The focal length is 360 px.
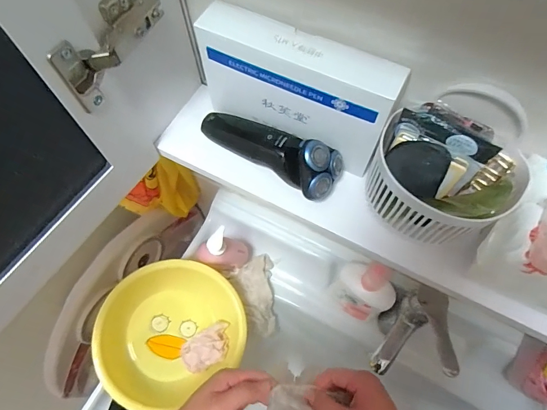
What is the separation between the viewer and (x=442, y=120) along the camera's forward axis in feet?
0.959

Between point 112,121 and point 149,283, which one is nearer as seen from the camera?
point 112,121

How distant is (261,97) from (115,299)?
399 millimetres

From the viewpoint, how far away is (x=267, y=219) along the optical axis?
0.689 metres

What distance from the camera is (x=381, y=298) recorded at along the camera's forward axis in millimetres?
569

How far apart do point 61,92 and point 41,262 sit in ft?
0.534

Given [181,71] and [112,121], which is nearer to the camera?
[112,121]

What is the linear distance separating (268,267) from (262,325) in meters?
0.109

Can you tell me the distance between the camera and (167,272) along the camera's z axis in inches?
23.81

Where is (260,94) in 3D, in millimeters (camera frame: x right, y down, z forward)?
(-13, -107, 351)

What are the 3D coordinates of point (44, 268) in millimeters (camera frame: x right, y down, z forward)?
(-216, 60, 340)

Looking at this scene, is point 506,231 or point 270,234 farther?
point 270,234

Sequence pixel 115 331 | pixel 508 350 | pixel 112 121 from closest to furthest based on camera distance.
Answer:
pixel 112 121, pixel 115 331, pixel 508 350

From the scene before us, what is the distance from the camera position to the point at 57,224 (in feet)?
1.079

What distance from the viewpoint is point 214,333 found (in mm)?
616

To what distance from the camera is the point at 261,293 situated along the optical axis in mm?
668

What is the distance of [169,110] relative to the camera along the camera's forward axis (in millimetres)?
399

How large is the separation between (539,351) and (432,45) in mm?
461

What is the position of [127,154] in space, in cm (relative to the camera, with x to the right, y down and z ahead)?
(-14.8, -5.1, 36.5)

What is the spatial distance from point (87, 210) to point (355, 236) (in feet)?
0.912

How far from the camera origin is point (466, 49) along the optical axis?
43.2 centimetres

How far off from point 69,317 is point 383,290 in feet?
1.782

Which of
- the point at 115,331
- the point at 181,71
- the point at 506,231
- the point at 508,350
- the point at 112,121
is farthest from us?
the point at 508,350
